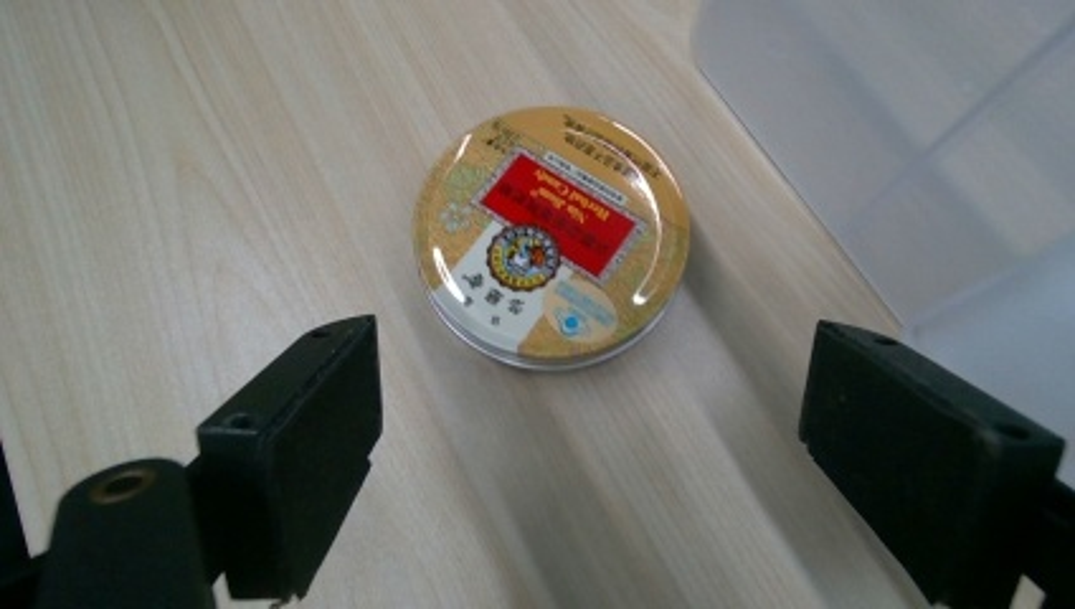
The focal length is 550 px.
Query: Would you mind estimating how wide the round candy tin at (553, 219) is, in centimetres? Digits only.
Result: 6.9
